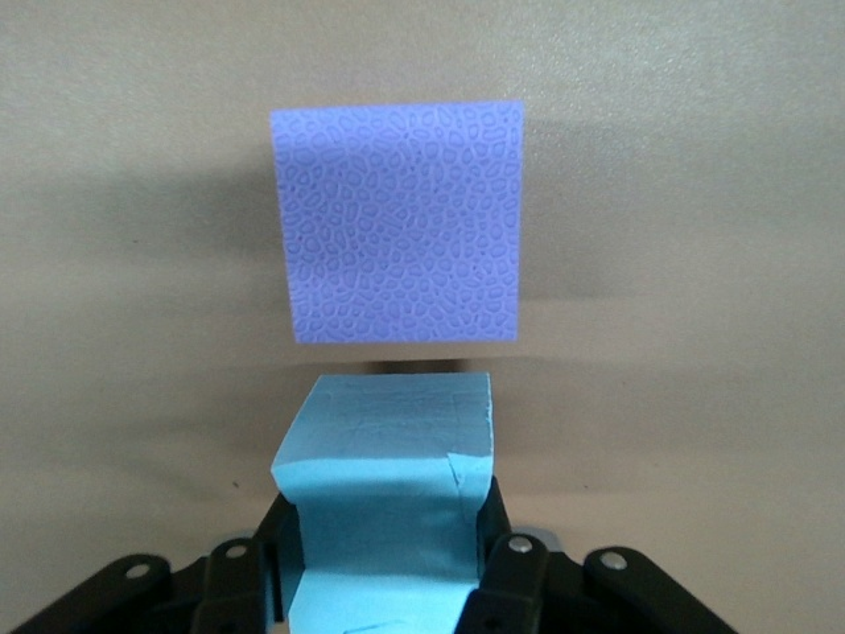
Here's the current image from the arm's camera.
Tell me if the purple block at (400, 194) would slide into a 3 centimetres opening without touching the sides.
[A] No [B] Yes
[A]
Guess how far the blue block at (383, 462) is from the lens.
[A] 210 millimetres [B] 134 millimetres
[B]
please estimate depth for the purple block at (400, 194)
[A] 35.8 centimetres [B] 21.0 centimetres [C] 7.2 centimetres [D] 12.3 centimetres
[D]
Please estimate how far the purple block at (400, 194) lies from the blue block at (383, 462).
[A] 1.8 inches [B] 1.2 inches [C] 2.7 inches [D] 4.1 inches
[C]
